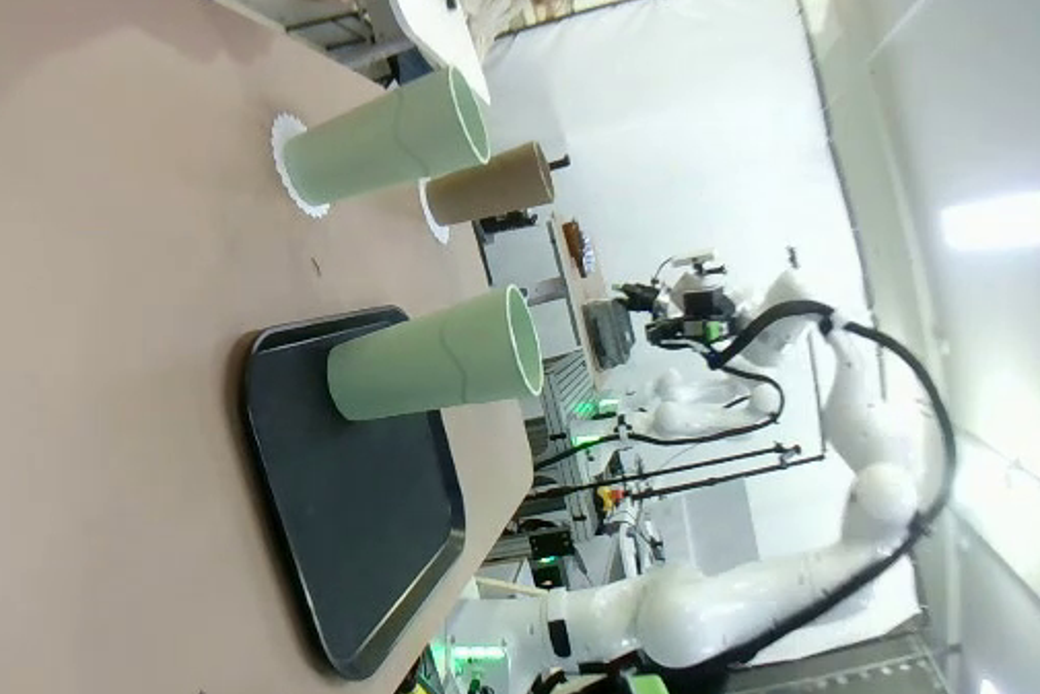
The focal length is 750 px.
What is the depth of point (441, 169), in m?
0.579
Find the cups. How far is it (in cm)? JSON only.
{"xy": [437, 355], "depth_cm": 54.6}
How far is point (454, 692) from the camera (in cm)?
104.1
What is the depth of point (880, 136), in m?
3.272
